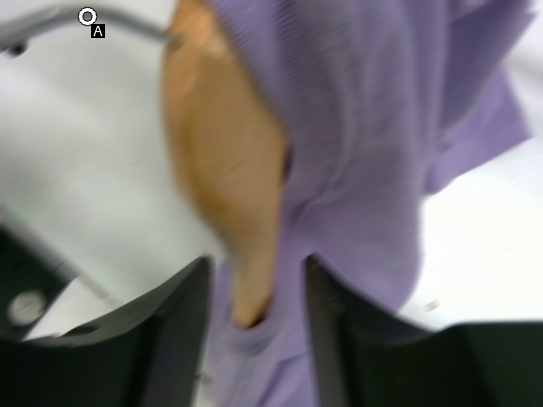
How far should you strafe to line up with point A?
20.4 centimetres left.

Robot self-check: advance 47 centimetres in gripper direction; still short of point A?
No.

